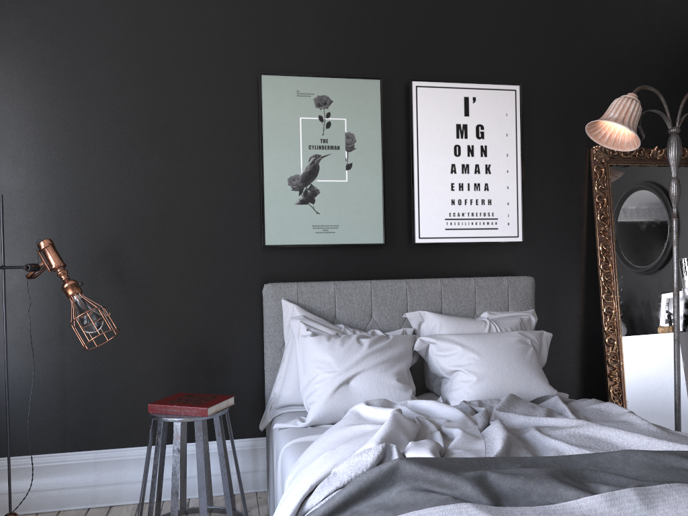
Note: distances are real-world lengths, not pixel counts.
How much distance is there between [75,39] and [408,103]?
2.06m

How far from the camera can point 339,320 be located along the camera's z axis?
144 inches

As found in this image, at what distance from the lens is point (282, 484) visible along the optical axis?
107 inches

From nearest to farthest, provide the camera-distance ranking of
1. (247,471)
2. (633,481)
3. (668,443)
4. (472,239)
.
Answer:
(633,481), (668,443), (247,471), (472,239)

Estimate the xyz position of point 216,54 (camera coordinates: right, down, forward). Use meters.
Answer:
(-0.78, -1.32, 3.67)

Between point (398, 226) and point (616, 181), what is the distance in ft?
5.28

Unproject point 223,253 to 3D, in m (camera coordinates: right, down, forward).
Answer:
(-0.75, -0.10, 3.69)

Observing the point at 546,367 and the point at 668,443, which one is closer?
the point at 668,443

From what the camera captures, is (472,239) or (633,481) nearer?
(633,481)

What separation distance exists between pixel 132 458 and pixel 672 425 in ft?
11.7

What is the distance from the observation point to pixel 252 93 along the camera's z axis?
3711 millimetres

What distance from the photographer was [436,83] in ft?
12.8

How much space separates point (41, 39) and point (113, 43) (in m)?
0.40

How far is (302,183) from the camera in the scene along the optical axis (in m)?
3.73

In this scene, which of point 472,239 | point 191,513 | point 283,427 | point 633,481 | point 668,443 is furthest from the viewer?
point 472,239

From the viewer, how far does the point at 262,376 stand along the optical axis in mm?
3740

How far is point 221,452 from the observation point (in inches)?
117

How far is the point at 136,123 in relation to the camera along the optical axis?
3.58 m

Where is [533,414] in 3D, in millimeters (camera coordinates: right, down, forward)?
(867, 665, 2731)

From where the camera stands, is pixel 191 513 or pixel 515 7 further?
pixel 515 7

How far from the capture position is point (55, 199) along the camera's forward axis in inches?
137

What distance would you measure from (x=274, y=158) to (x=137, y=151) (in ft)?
2.69

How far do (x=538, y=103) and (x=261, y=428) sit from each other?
2819 millimetres
